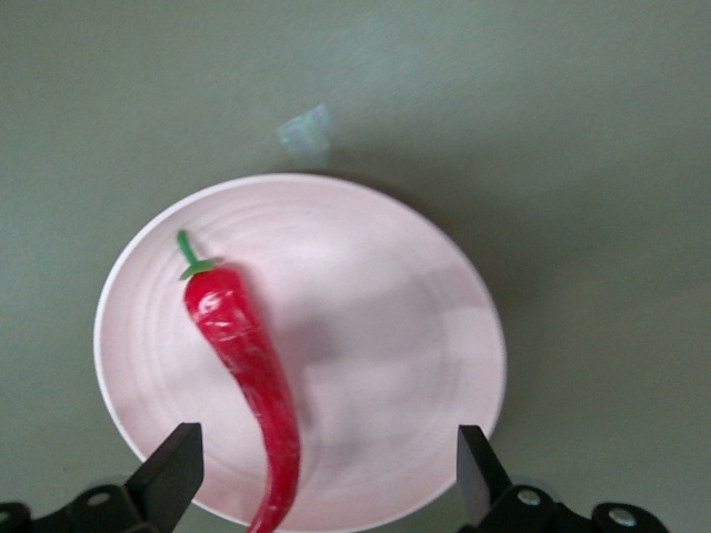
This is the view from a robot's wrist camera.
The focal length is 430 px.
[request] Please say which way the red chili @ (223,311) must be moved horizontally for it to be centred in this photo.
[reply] Right.
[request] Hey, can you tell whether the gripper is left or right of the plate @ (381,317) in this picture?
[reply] Left.
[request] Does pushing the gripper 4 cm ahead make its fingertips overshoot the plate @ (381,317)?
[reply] No.
